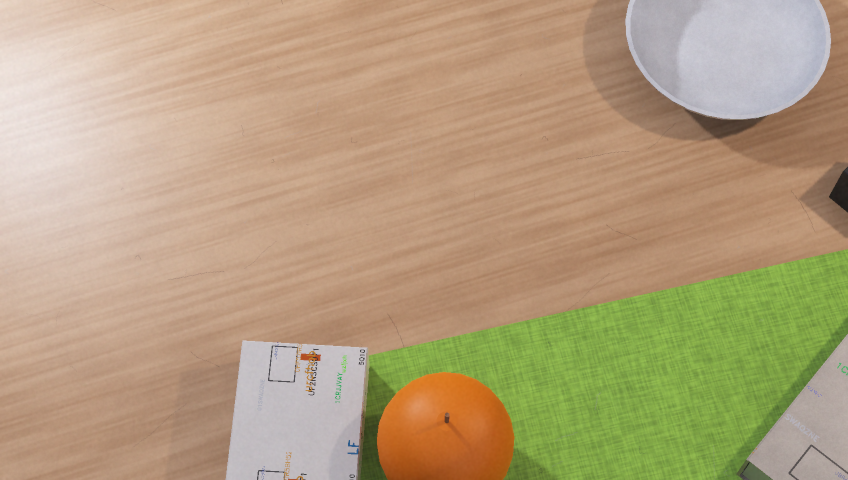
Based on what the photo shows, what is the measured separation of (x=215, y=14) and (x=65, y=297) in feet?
0.714

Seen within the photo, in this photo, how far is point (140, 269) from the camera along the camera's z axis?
896 mm

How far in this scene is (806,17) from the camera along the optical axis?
953 millimetres

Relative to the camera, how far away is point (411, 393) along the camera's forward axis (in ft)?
2.613

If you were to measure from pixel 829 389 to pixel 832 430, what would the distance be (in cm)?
2.4

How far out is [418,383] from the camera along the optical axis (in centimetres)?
80.2

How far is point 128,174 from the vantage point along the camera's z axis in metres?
0.924

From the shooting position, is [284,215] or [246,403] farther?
[284,215]

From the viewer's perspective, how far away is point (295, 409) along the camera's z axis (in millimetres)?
826

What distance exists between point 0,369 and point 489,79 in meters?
0.353

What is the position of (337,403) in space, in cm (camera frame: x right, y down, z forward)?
(-4.8, 9.1, 82.7)

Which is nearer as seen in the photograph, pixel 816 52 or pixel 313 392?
pixel 313 392

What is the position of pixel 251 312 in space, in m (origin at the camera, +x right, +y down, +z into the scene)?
(-0.103, 0.043, 0.885)

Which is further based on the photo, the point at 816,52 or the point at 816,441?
the point at 816,52

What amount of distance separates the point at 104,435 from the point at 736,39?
1.548 ft

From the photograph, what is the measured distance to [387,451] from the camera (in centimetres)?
79.2

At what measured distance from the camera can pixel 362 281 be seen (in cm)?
89.4

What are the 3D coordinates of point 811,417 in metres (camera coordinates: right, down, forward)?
(0.216, 0.099, 0.825)

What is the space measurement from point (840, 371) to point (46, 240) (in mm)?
477

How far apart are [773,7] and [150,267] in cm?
43.5

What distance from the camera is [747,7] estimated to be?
3.194 feet
